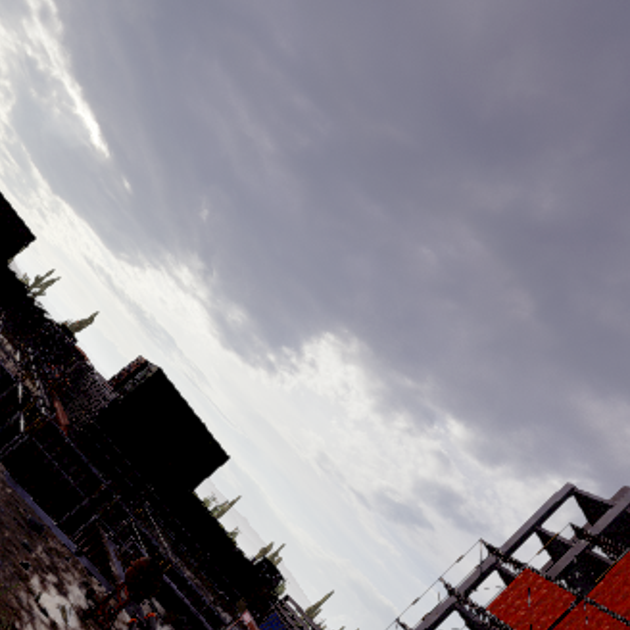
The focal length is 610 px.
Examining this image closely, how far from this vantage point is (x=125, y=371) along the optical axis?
32.8 metres

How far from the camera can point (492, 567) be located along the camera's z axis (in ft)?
146

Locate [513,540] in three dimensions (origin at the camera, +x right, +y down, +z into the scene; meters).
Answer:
(13.37, 16.07, 45.23)

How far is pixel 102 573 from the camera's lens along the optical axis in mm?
12085

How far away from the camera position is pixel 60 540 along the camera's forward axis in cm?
1084

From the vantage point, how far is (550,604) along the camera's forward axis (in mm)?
37465

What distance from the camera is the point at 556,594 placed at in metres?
37.8

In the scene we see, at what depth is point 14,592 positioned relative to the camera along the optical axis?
6971 millimetres

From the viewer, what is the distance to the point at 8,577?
23.5ft

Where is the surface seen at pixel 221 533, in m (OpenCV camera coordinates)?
(-5.24, 11.98, 32.31)

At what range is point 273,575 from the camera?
121ft

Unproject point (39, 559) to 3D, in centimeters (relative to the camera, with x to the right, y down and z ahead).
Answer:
(-434, 386, 877)
